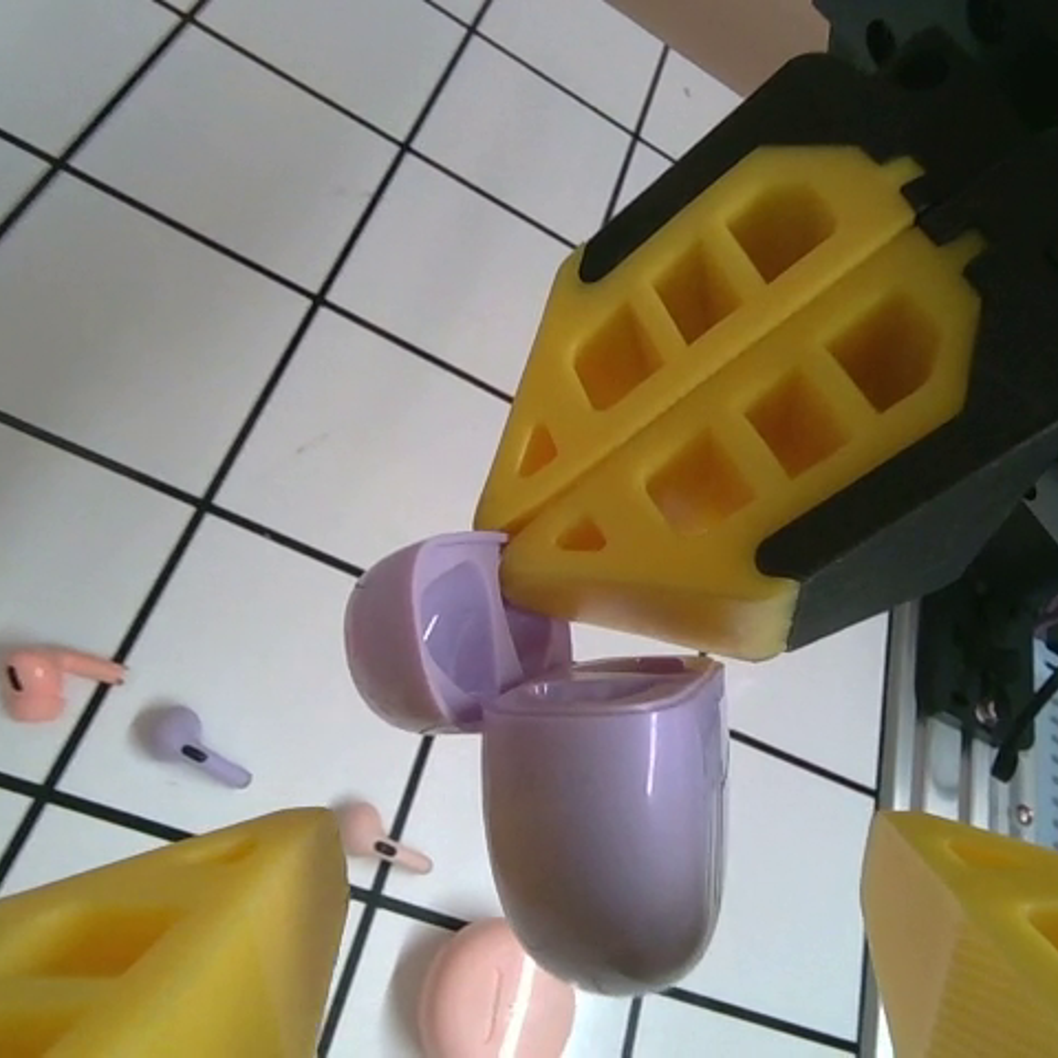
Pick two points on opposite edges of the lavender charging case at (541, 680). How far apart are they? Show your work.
Physical size ~ 4.8 cm
Edges: (448, 536), (708, 940)
Size in the image = sqrt((708 - 448)**2 + (940 - 536)**2) = 480 px
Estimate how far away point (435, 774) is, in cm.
29.7
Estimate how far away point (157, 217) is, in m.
0.325
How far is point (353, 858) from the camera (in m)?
0.275
